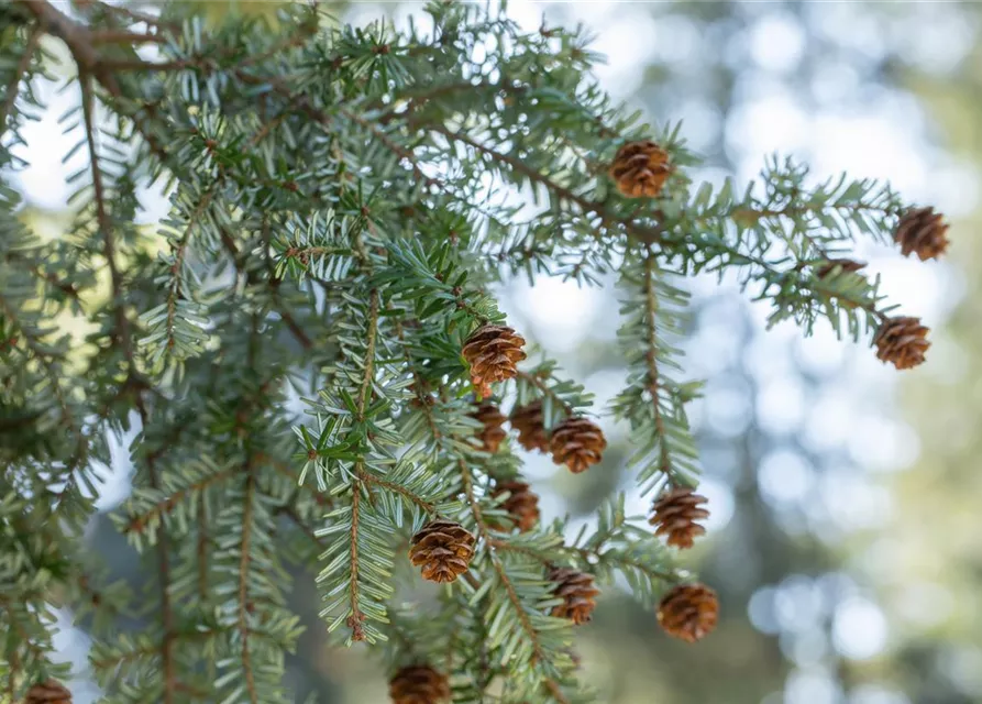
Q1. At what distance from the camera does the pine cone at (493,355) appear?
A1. 33.0 cm

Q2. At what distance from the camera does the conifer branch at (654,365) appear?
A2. 42.1 cm

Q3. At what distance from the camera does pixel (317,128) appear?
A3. 43.2 cm

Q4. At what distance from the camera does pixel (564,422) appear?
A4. 39.6 cm

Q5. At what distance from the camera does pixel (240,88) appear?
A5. 44.6 cm

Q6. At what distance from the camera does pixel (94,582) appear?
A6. 46.2 cm

